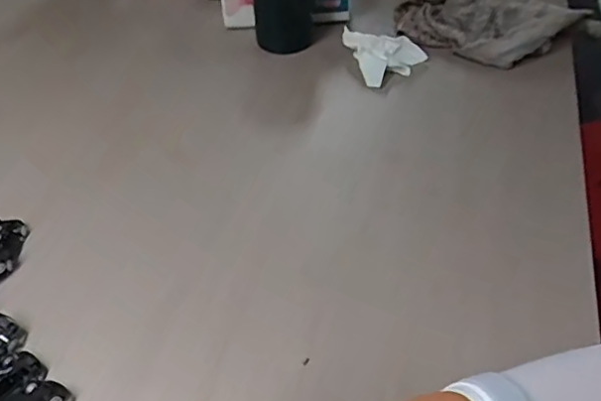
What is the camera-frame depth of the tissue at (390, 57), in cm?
65.2
